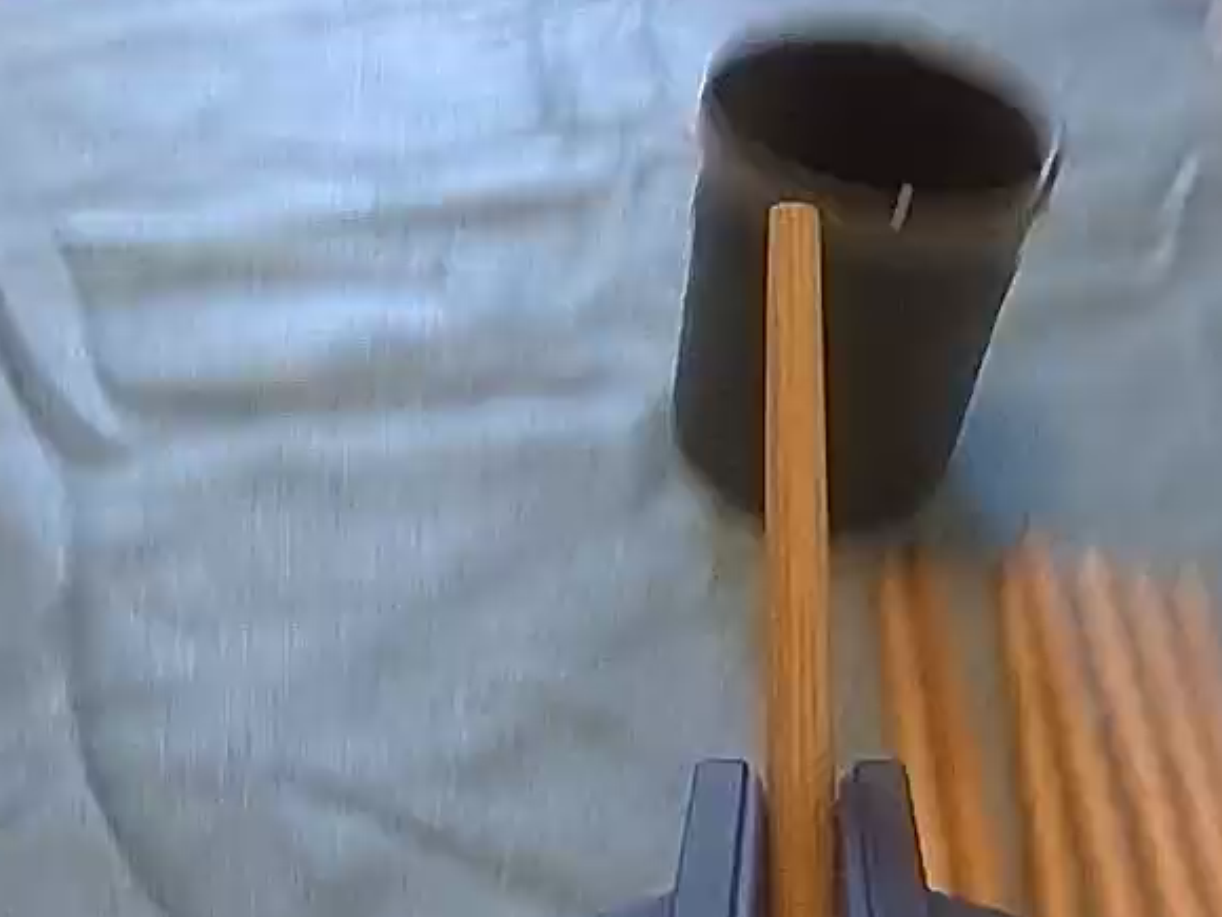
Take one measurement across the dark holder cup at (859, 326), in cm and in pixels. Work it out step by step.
Physical size ≈ 12.1 cm
Edges: (841, 527), (887, 36)
Size in the image = sqrt((887 - 841)^2 + (527 - 36)^2) = 493 px
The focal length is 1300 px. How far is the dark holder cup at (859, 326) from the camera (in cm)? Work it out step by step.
Depth = focal length * physical size / size in the image = 1300 * 12.1 / 493 = 31.9 cm
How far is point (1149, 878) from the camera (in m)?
0.26
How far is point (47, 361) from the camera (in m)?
0.33
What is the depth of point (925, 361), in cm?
29.1
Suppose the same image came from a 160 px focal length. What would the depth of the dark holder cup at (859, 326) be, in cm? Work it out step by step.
Depth = focal length * physical size / size in the image = 160 * 12.1 / 493 = 3.9 cm
